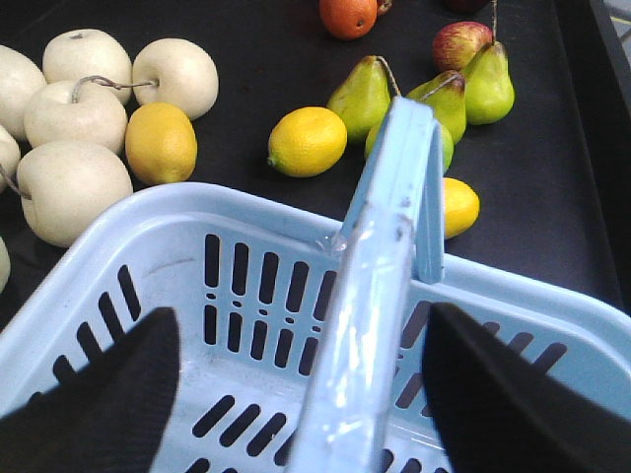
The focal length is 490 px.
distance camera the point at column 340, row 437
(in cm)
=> 8.2 cm.
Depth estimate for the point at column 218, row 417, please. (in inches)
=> 12.9 in.
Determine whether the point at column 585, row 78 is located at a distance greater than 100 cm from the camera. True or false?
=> False.
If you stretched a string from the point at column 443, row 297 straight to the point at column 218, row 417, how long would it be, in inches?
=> 7.0 in.
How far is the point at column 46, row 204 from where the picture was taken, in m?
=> 0.351 m.
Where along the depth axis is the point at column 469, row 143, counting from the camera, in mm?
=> 567 mm.
